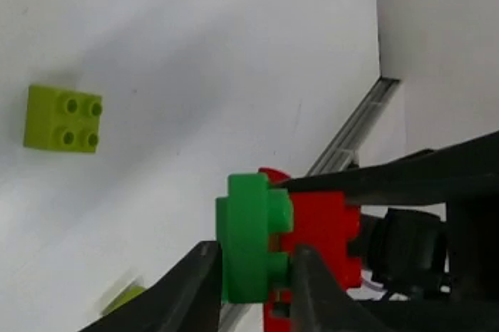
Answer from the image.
Which direction word would guide someone correctly about where the red lego at (327, 224) is relative to the small green lego at (63, 117), left or right?
[1] left [2] right

[2] right

If the red lego at (327, 224) were pulled directly toward the small green lego at (63, 117), would it move to the left or right in the image?
[1] left [2] right

[1] left

